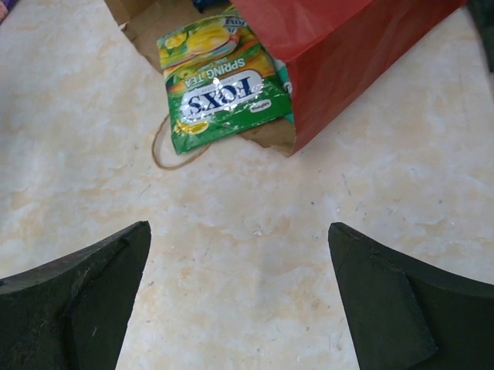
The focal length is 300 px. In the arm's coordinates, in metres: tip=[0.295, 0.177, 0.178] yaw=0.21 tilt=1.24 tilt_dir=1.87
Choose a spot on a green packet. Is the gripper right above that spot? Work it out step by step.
Green packet: pixel (225, 90)
Spot straight below the gripper: (280, 263)
Error right in the picture ≈ -0.049 m
Error up in the picture ≈ 0.183 m
Picture right, in the arm's axes = (cos(yaw), sin(yaw)) = (cos(0.21), sin(0.21)) = (0.978, 0.208)
Picture up, in the arm's axes = (-sin(yaw), cos(yaw)) = (-0.208, 0.978)
Move = error right × picture right + error up × picture up = -0.049 × (0.978, 0.208) + 0.183 × (-0.208, 0.978) = (-0.086, 0.169) m
New position = tip + move = (0.295, 0.177) + (-0.086, 0.169) = (0.209, 0.346) m
Length of the move = √((-0.086)² + 0.169²) = 0.190 m
Lined up (within 0.02 m)? 0.190 ≥ 0.02, so no
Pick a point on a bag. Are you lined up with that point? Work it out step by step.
Bag: pixel (335, 45)
Spot straight below the gripper: (280, 263)
Error right in the picture ≈ 0.059 m
Error up in the picture ≈ 0.124 m
Picture right, in the arm's axes = (cos(yaw), sin(yaw)) = (cos(0.21), sin(0.21)) = (0.978, 0.208)
Picture up, in the arm's axes = (-sin(yaw), cos(yaw)) = (-0.208, 0.978)
Move = error right × picture right + error up × picture up = 0.059 × (0.978, 0.208) + 0.124 × (-0.208, 0.978) = (0.032, 0.134) m
New position = tip + move = (0.295, 0.177) + (0.032, 0.134) = (0.327, 0.311) m
Length of the move = √(0.032² + 0.134²) = 0.138 m
Lined up (within 0.02 m)? 0.138 ≥ 0.02, so no
